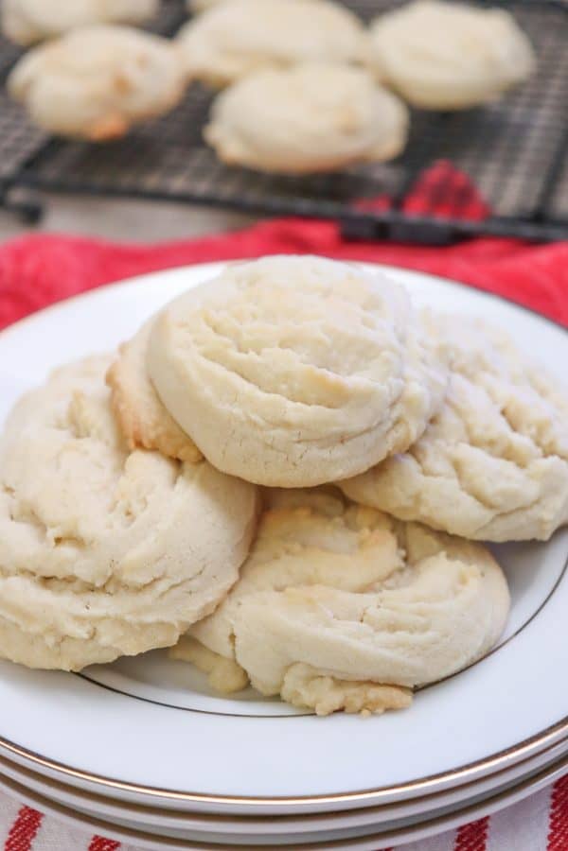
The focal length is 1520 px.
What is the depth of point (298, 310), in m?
0.350
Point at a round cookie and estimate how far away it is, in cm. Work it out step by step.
Pixel: (350, 607)
Edge pixels: (183, 638), (506, 593)
Size in the image = √((506 − 183)² + (638 − 593)²) = 326 px
Physical size ≈ 7.5 cm
Distance from the camera = focal length × physical size ÷ size in the image = 1520 × 7.5 ÷ 326 = 35.0 cm
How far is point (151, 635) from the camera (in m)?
0.344
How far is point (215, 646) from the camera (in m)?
0.354
